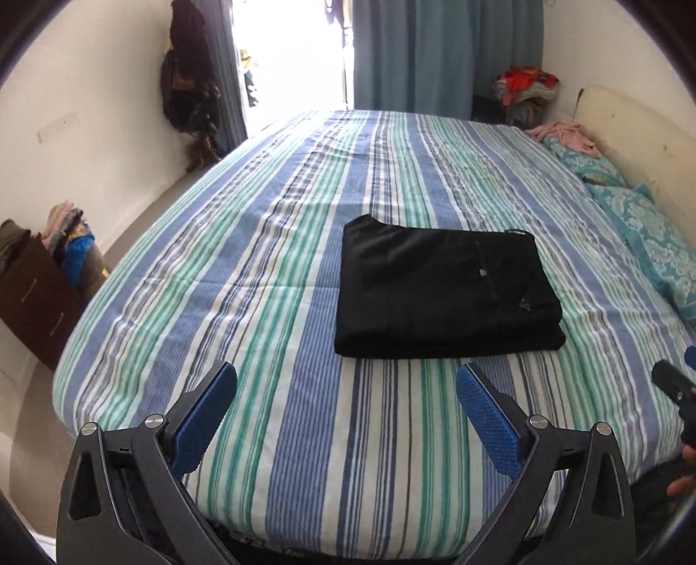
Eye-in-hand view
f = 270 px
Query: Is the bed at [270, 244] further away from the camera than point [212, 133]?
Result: No
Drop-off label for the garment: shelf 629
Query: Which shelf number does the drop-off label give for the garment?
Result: Shelf 629
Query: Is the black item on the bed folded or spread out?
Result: It is folded into a rough rectangle.
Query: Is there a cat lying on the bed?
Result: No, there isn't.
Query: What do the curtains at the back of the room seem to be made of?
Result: Fabric
